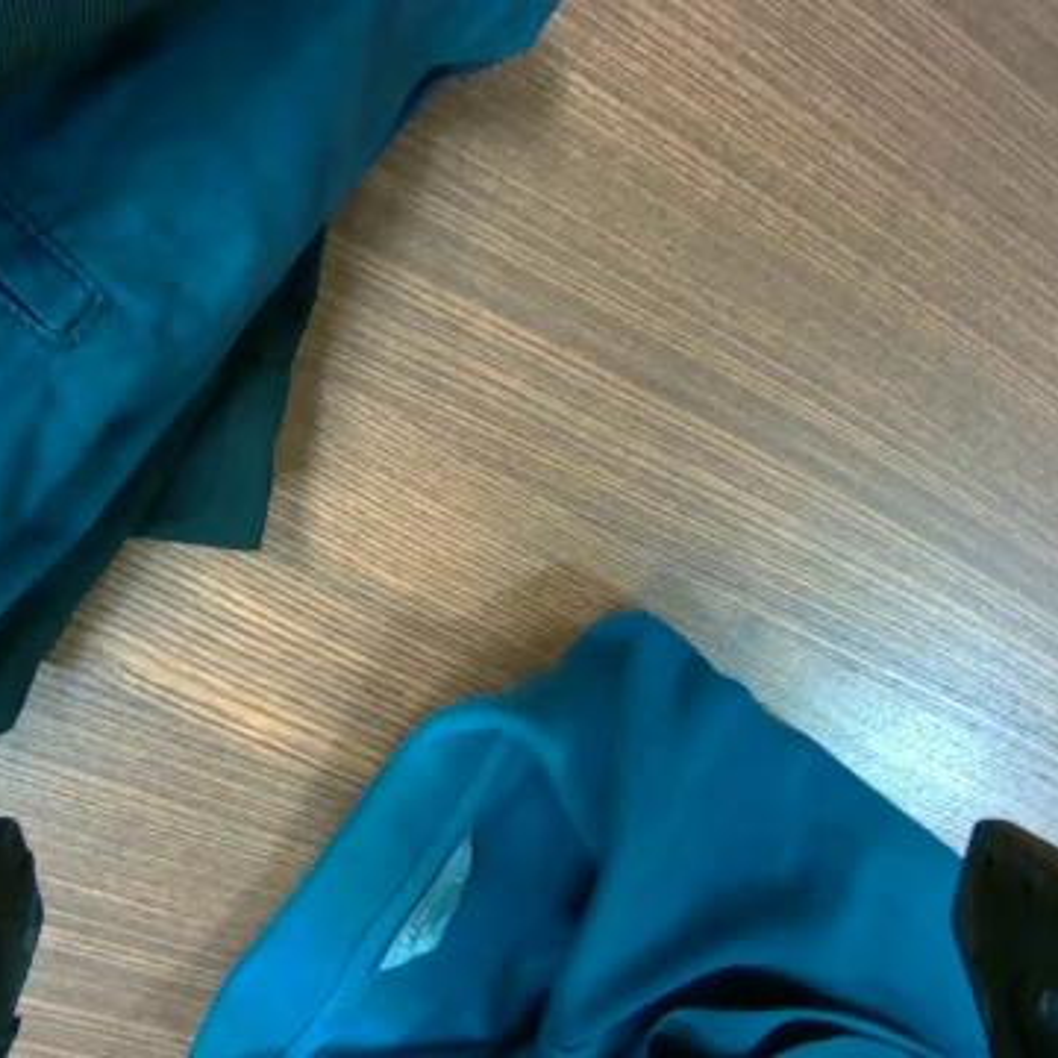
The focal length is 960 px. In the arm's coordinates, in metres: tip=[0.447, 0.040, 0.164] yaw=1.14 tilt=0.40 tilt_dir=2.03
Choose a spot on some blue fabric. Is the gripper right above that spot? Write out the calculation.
Blue fabric: at (700, 912)
Where the gripper would land: (339, 560)
Gap right in the picture ~ 0.091 m
Gap up in the picture ~ -0.092 m
Picture right, in the arm's axes = (cos(yaw), sin(yaw)) = (cos(1.14), sin(1.14)) = (0.418, 0.909)
Picture up, in the arm's axes = (-sin(yaw), cos(yaw)) = (-0.909, 0.418)
Move = gap right * picture right + gap up * picture up = 0.091 * (0.418, 0.909) + (-0.092) * (-0.909, 0.418) = (0.122, 0.044) m
New position = tip + move = (0.447, 0.040) + (0.122, 0.044) = (0.569, 0.084) m
Length of the move = sqrt(0.122**2 + 0.044**2) = 0.130 m
Lined up (within 0.02 m)? 0.130 >= 0.02, so no
